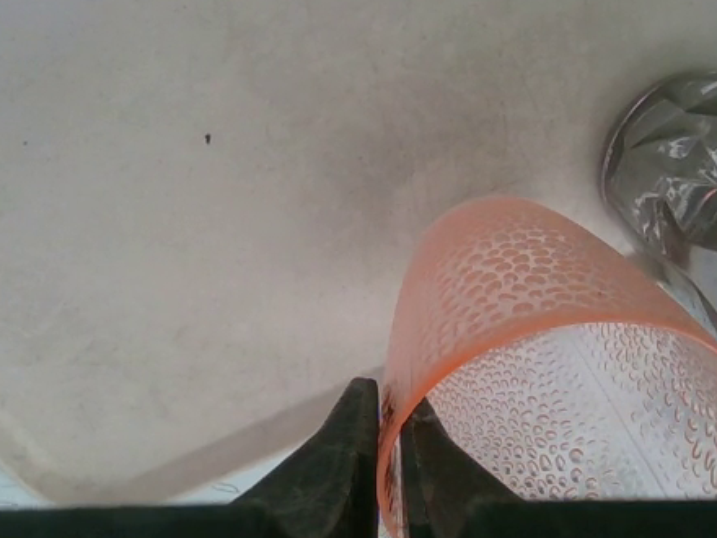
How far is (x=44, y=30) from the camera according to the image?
187 mm

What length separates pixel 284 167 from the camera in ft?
0.683

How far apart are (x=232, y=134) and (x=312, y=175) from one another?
0.028m

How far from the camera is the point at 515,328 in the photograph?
0.109 metres

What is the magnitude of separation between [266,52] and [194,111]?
2.8cm

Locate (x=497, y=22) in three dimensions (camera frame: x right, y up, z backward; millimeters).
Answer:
(42, 74, -195)

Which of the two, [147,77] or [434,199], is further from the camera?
[434,199]

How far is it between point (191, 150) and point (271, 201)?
0.029 meters

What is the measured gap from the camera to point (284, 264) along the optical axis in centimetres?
22.2

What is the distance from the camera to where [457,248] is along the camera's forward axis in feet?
0.522

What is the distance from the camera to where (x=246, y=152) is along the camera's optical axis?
0.205 meters

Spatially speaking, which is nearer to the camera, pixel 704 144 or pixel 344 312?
pixel 704 144

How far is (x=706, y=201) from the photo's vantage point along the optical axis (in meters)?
0.147

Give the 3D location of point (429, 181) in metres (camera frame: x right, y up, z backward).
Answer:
(0.024, 0.029, -0.214)

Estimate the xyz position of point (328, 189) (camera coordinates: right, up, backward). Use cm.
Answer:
(-1.0, 2.6, -21.2)

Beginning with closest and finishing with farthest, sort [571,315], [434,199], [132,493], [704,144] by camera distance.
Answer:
[571,315] → [704,144] → [434,199] → [132,493]

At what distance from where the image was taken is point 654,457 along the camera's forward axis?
0.148m

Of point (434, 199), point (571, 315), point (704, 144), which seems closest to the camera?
point (571, 315)

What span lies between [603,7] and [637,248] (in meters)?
0.079

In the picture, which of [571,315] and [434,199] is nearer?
[571,315]

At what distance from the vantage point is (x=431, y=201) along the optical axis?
216 millimetres

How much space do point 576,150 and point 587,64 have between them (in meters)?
0.027

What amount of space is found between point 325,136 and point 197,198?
1.80 inches
